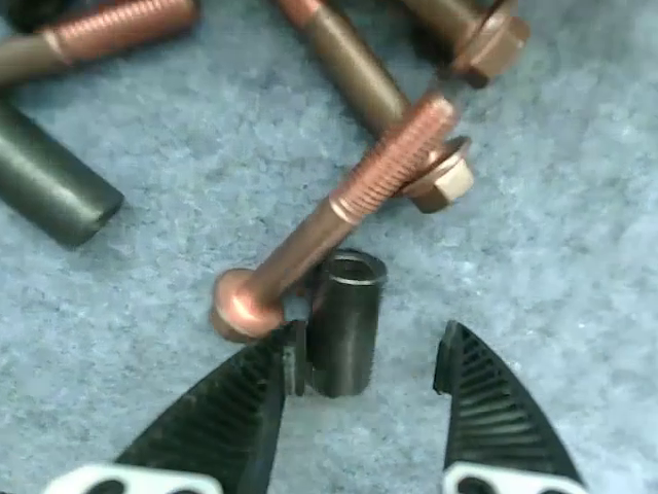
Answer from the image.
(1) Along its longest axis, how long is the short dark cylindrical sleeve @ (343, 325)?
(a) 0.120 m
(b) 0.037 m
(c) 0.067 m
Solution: b
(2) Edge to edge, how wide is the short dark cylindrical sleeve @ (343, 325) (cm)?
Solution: 1.7 cm
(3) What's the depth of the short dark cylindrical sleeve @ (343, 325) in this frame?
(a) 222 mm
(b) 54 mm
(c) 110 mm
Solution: c
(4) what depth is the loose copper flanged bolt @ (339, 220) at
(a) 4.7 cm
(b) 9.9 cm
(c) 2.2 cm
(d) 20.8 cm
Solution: b
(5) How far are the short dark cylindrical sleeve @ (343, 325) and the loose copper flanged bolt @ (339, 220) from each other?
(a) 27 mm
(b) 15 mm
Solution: a
